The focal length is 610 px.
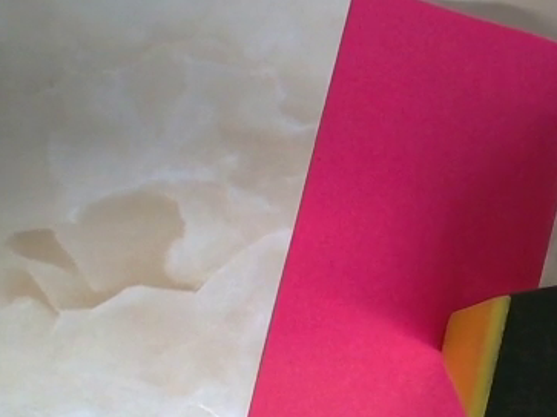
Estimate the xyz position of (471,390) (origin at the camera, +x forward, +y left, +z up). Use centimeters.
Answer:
(15.3, -5.1, -4.8)

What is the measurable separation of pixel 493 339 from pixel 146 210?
0.310 feet

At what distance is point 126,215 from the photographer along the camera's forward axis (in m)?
0.152

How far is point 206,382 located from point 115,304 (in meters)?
0.034

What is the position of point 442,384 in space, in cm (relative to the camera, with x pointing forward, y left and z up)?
(19.5, -5.5, -5.9)

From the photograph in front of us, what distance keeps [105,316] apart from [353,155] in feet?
0.273

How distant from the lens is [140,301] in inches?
6.09

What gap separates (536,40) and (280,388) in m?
0.150

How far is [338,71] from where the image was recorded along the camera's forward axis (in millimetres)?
176

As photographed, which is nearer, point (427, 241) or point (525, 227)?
point (427, 241)

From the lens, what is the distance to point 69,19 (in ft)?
0.470

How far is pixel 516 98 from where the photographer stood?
0.207 meters

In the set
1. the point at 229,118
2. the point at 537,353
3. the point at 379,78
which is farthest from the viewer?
the point at 379,78

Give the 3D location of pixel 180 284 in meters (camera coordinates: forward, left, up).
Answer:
(0.159, 0.025, -0.020)

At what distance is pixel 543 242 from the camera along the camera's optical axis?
8.60 inches

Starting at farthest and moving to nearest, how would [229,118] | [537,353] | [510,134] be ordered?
[510,134]
[229,118]
[537,353]

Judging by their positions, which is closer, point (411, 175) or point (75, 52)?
point (75, 52)

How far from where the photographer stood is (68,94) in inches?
5.68

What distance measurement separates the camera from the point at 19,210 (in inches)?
5.55

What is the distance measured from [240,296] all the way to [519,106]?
0.393 ft

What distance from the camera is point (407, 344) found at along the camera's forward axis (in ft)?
0.604

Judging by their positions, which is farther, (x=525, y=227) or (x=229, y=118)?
(x=525, y=227)

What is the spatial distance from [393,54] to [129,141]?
84 mm
